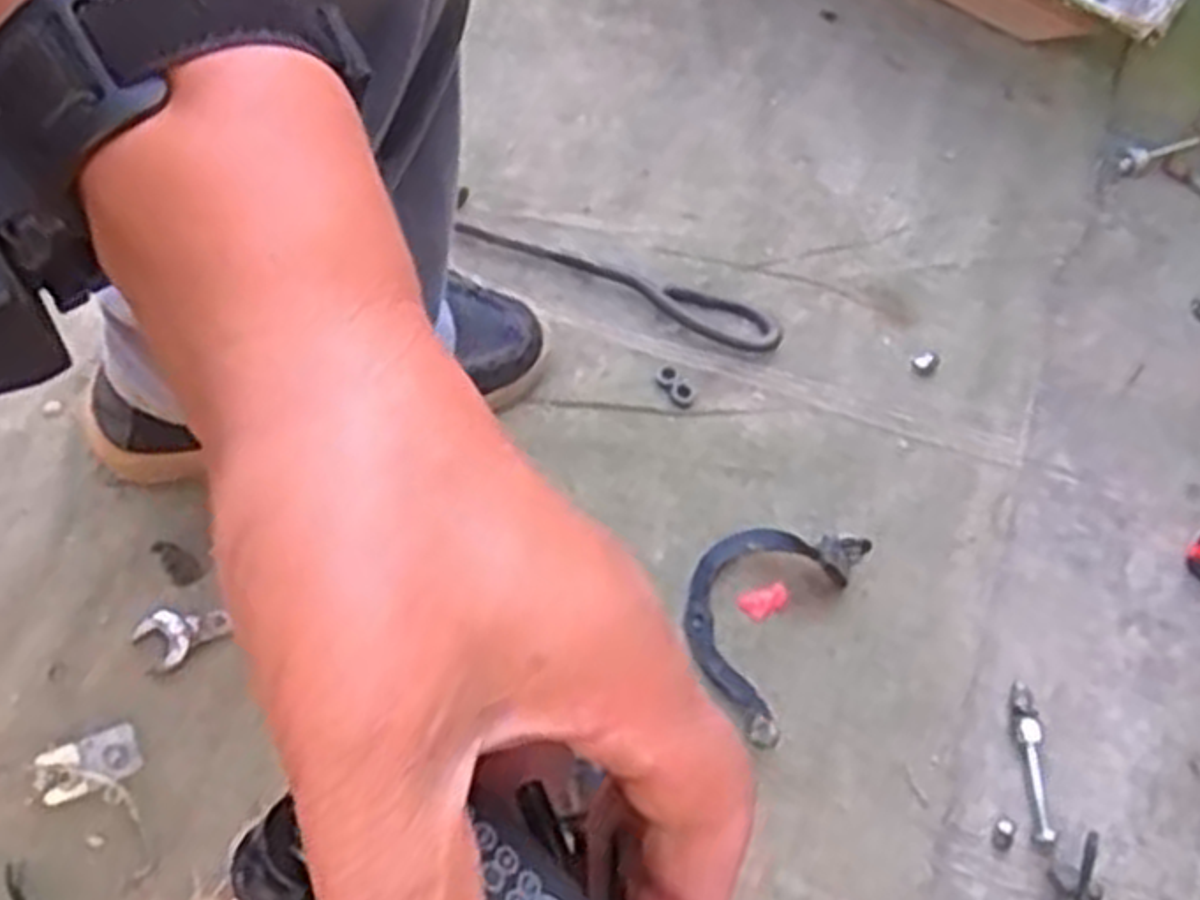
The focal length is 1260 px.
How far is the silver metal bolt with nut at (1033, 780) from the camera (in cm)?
67.1
